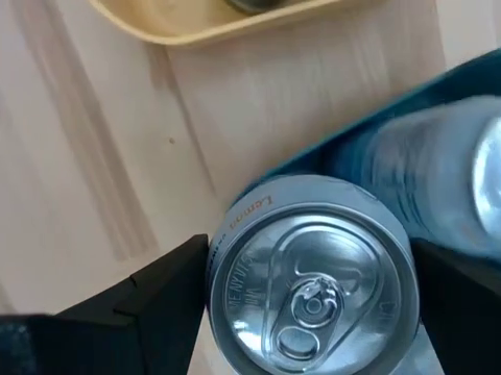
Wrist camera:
### fingertips—the silver can at pixel (313, 296) distance? Reply in plain English.
Measured from the fingertips, the silver can at pixel (313, 296) is 2.3cm away.

